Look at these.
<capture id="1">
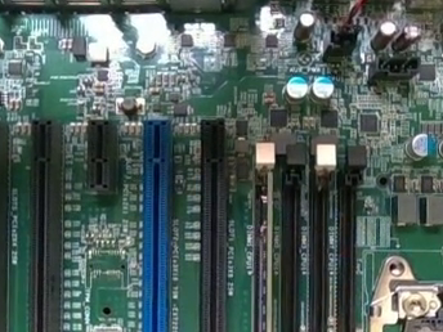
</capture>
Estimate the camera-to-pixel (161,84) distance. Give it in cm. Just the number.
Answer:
19.5
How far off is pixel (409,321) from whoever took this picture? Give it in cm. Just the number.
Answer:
18.0
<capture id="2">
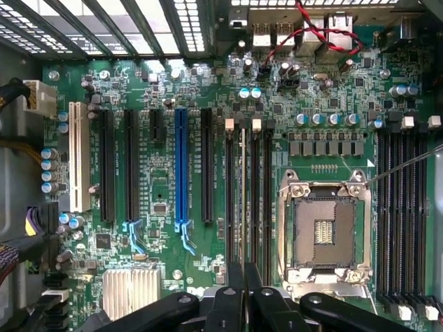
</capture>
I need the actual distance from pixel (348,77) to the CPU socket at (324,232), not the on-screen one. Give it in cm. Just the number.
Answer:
12.9
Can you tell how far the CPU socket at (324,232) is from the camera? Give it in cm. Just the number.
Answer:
22.3
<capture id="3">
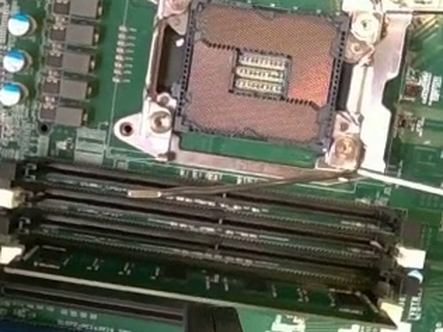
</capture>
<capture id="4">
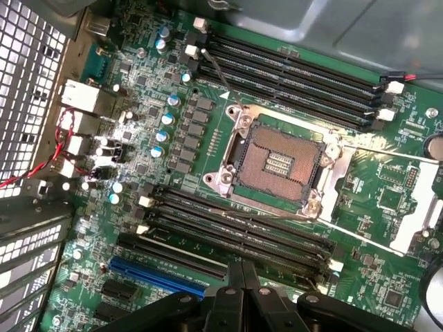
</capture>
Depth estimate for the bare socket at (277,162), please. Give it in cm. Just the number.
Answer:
21.3
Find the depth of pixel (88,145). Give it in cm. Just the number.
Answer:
21.6
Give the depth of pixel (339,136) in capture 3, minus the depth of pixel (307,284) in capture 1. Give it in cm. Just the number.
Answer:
2.8
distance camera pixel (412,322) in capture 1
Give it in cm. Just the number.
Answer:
18.0
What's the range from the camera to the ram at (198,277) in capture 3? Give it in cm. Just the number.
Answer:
20.9
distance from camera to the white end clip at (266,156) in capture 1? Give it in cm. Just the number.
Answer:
17.2
